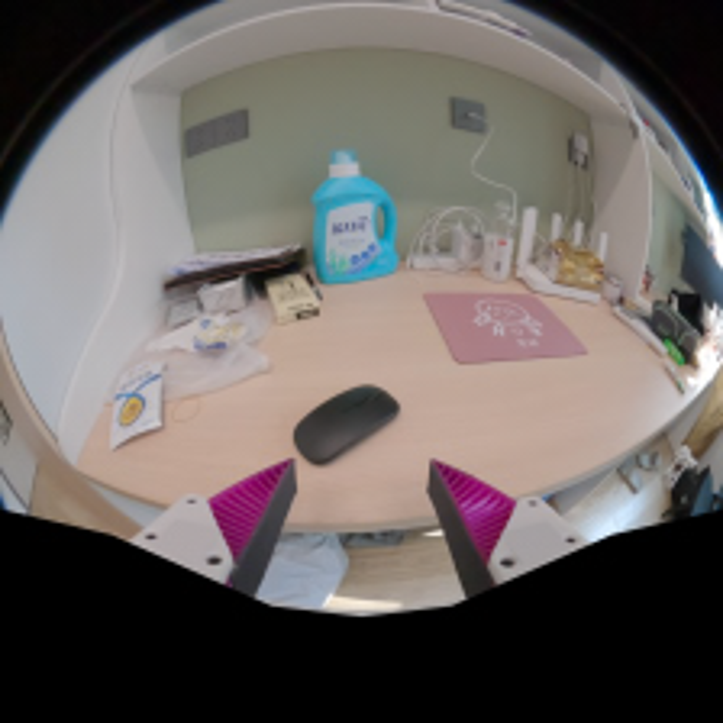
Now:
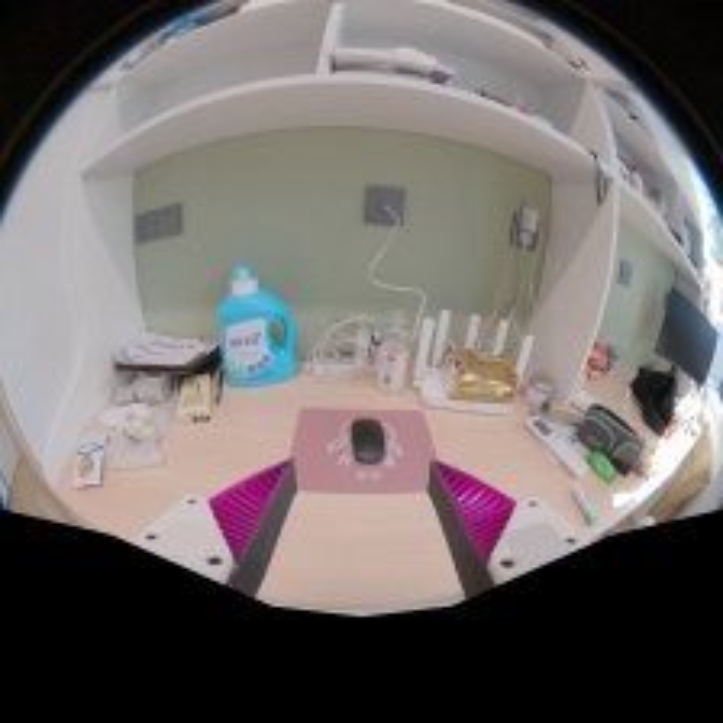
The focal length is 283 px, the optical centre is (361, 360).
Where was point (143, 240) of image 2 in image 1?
[195, 152]
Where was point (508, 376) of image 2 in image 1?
[595, 265]
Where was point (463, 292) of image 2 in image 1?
[539, 196]
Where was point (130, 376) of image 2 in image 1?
[189, 290]
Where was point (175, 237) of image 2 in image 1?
[240, 141]
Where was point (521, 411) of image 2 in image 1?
[604, 302]
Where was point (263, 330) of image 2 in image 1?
[369, 214]
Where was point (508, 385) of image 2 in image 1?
[597, 274]
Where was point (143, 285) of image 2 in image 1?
[194, 200]
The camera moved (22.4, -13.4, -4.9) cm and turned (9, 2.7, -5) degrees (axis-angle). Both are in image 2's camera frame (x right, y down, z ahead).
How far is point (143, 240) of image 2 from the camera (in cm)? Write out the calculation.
Same point in image 1: (195, 152)
Lens distortion: too large to triangulate
Depth by eye ≈ 55.2 cm
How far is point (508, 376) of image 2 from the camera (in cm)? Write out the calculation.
Same point in image 1: (595, 265)
Lens distortion: too large to triangulate
Depth by eye ≈ 55.7 cm
